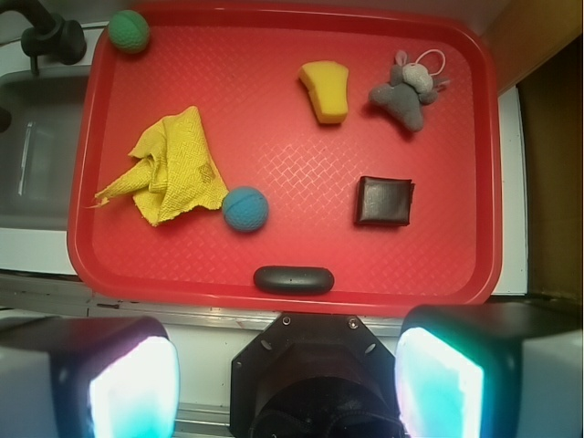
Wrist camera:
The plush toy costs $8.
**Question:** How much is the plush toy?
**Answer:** $8

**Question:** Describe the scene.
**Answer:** A red tray sits beside a grey sink and holds a crumpled yellow cloth, a small plush toy, a blue ball, a green ball, a yellow block and two dark objects. Part of a gripper with glowing lights is visible at the bottom of the view.

**Question:** Please give distance of the spot at pixel (250, 91) from the crumpled yellow cloth seen at (173, 169). [inches]
**Answer:** 4 inches.

**Question:** Is it more than 30 inches from the camera to the yellow sponge seen at (326, 88)?
**Answer:** No.

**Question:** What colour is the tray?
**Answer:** Red

**Question:** Which has the larger distance to the camera, the spot at pixel (141, 215) or the light blue ball seen at (245, 210)?
**Answer:** The spot at pixel (141, 215).

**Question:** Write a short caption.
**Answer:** Small toys, a cloth and other objects spread out on a tray next to a sink.

**Question:** More than 6 inches between the camera and the plastic pickle seen at (295, 280)?
**Answer:** Yes.

